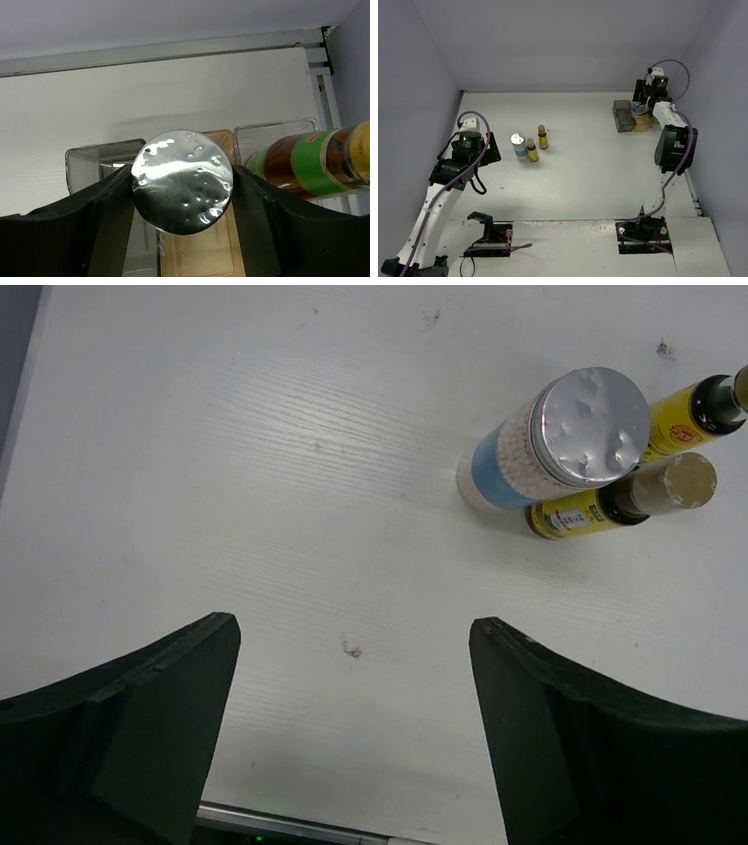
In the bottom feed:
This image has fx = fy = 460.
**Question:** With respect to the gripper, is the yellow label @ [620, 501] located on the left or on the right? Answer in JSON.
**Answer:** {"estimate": "right"}

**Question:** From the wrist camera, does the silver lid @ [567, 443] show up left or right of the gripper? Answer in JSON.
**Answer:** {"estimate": "right"}

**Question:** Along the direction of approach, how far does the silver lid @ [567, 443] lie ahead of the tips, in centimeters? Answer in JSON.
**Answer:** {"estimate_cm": 10.2}

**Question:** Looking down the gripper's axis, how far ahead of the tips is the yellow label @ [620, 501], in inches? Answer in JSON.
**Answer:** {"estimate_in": 4.3}

